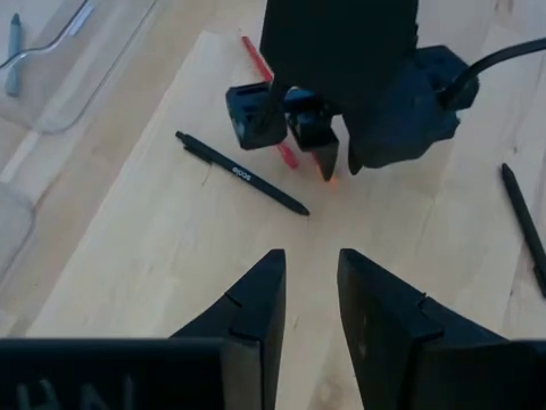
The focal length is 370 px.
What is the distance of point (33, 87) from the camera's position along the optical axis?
0.358 m

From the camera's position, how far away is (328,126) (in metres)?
0.274

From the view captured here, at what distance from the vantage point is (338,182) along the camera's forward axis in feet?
1.159

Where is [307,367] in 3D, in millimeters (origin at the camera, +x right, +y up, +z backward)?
(29, -137, -309)

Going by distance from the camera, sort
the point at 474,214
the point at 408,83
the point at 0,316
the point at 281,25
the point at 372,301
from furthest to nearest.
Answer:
the point at 474,214 > the point at 0,316 > the point at 408,83 > the point at 281,25 > the point at 372,301

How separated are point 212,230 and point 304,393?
0.522ft

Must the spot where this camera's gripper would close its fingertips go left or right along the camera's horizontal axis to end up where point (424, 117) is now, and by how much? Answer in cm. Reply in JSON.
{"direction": "right", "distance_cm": 7.8}

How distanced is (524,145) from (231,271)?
1.072ft

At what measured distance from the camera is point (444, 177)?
36.2 centimetres

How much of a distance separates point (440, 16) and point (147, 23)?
1.056ft

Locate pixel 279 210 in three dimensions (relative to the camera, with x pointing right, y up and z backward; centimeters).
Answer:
(0.6, -0.5, -34.3)

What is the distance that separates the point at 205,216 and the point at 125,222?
0.071m

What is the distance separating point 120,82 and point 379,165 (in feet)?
0.890

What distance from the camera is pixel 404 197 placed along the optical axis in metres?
0.354

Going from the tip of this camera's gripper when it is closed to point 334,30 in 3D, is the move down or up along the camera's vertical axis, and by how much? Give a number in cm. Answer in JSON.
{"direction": "up", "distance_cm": 9.2}

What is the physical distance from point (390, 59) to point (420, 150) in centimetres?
8.7

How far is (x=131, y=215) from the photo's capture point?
0.332m

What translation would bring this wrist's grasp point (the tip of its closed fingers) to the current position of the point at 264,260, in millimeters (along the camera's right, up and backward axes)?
(-14, 5, 9)

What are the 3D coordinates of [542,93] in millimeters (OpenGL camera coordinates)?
(293, 121, -395)

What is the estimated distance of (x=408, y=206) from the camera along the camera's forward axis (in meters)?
0.352

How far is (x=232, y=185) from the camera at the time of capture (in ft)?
1.134

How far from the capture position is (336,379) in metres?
0.308

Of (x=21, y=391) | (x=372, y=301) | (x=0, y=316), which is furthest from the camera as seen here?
(x=0, y=316)

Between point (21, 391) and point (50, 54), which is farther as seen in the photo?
point (50, 54)

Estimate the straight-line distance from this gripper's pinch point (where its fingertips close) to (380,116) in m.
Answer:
0.139

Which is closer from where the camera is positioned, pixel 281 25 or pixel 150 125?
pixel 281 25

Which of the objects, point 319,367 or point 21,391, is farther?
point 319,367
